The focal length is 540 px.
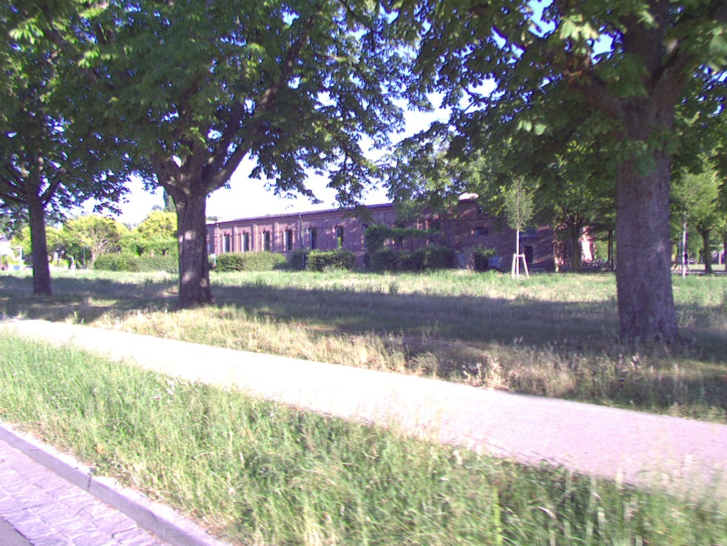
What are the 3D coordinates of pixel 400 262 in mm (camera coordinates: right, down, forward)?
(2612, -712, 38497)

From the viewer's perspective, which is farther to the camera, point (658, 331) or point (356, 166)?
point (356, 166)

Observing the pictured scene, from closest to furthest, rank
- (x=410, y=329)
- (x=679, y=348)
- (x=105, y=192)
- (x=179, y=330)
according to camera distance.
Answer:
(x=679, y=348)
(x=410, y=329)
(x=179, y=330)
(x=105, y=192)

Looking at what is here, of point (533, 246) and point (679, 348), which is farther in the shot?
point (533, 246)

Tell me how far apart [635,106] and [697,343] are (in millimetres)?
2787

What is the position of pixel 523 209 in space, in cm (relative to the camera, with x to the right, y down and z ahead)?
(805, -310, 2740)

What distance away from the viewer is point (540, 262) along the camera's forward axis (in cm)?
4667

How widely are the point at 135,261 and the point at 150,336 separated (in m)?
57.5

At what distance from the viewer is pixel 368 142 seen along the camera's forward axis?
50.5 feet

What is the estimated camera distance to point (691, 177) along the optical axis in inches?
878

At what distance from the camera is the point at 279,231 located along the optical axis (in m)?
67.8

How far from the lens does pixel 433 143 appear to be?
10650mm

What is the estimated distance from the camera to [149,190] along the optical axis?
22496 millimetres

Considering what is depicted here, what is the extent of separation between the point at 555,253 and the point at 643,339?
42157 millimetres

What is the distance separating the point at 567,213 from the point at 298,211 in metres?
38.4

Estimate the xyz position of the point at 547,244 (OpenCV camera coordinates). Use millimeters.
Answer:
(15554, -2374, 46176)

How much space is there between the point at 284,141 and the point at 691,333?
8676mm

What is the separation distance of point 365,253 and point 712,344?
43.6 meters

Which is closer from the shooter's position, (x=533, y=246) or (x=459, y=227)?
(x=533, y=246)

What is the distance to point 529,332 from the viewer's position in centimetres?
741

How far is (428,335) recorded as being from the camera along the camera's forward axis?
7867 mm

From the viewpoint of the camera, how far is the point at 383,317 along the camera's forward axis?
9573 mm

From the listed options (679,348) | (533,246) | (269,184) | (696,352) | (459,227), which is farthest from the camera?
(459,227)
